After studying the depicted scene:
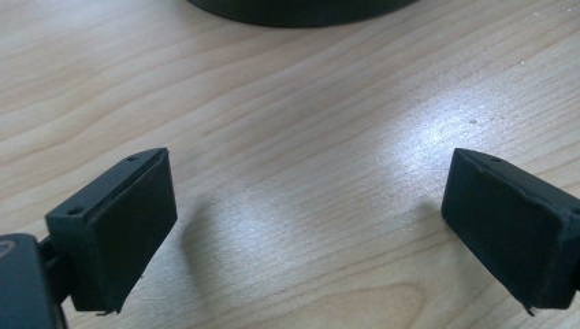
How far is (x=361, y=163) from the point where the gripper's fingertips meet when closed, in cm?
1.8

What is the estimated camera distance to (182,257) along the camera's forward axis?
0.105 meters

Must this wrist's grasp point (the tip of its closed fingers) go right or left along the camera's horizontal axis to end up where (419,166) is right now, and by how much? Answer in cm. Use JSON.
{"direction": "right", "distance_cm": 3.9}

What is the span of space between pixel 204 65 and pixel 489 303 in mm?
146

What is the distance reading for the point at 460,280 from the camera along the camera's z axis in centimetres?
9.5

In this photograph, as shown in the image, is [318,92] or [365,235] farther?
[318,92]

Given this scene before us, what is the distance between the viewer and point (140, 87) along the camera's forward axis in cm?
13.8

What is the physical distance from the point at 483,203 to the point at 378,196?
0.128 feet

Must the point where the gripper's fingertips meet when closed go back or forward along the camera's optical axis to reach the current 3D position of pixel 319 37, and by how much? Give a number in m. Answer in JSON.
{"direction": "forward", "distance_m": 0.031}

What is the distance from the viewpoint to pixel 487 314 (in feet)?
0.298

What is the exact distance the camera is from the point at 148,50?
0.148 m

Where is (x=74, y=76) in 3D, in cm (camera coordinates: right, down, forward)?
(-10.6, -4.3, 14.4)

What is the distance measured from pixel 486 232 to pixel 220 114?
10.4cm

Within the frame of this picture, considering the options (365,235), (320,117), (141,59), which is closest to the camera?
(365,235)

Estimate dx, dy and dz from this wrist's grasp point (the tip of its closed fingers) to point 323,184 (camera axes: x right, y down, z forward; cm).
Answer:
(0.3, 0.5, 0.1)

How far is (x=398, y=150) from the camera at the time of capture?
0.116 meters

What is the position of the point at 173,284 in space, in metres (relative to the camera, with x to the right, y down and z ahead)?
(-0.040, 0.041, 0.101)

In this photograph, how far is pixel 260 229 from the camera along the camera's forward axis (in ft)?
0.351

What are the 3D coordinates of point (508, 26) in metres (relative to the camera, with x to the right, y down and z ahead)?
(0.102, -0.064, 0.137)

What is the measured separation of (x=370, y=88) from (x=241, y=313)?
0.101 meters

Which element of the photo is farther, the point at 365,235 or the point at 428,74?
the point at 428,74

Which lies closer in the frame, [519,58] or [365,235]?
[365,235]

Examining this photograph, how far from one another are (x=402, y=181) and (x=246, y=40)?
99 millimetres

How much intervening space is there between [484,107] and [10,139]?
0.205 meters

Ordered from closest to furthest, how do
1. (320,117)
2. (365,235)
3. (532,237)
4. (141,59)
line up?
(532,237) < (365,235) < (320,117) < (141,59)

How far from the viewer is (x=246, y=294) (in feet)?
0.323

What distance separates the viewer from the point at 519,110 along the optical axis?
4.69 inches
